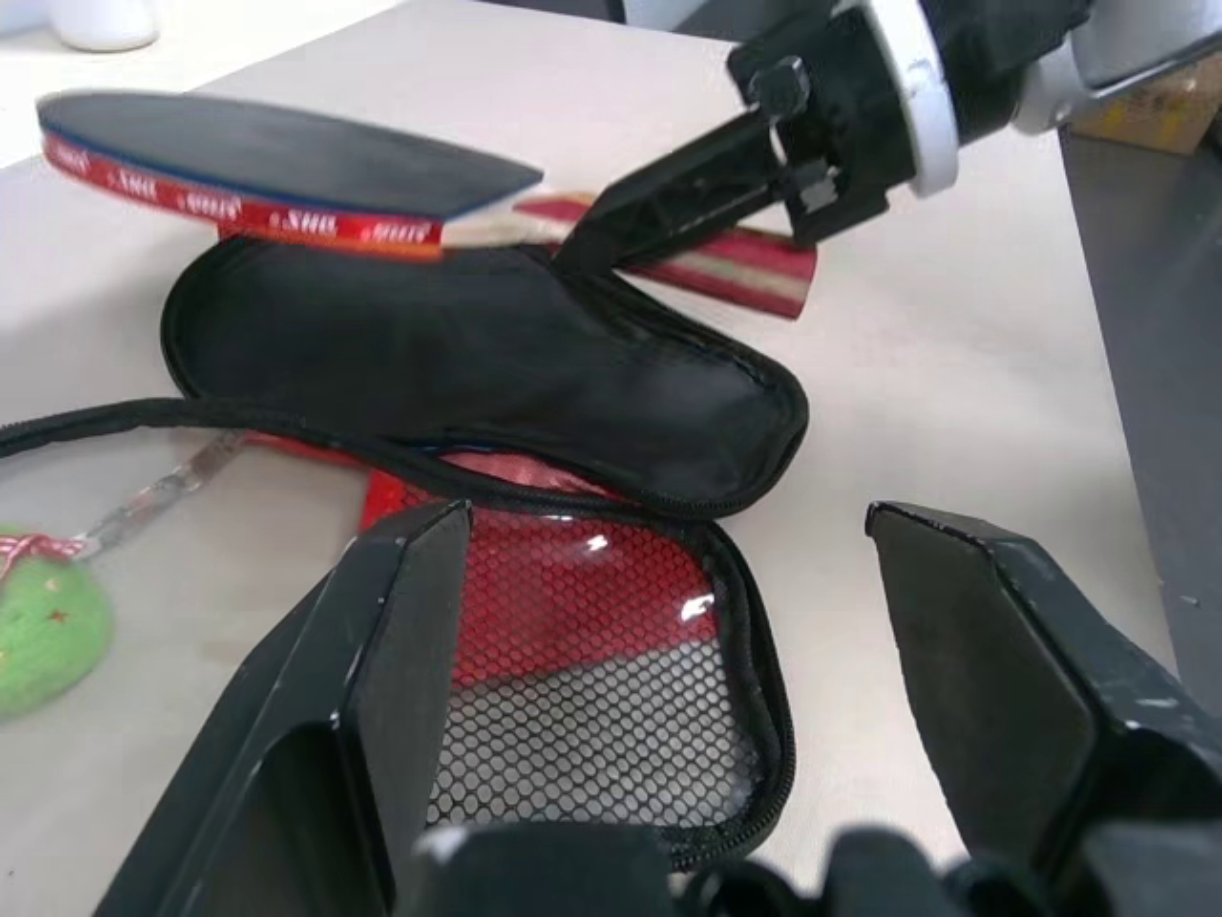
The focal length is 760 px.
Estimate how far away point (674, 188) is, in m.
0.215
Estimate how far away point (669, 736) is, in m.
0.195
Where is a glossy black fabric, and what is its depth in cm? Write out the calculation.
Position in the image: (478, 348)
Opposite edges: (181, 277), (803, 430)
Size in the image = sqrt((803 - 181)^2 + (430 - 277)^2) = 641 px
Real size: about 26.1 cm
Depth = focal length * real size / size in the image = 760 * 26.1 / 641 = 30.9 cm
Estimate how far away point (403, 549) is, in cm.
7.7
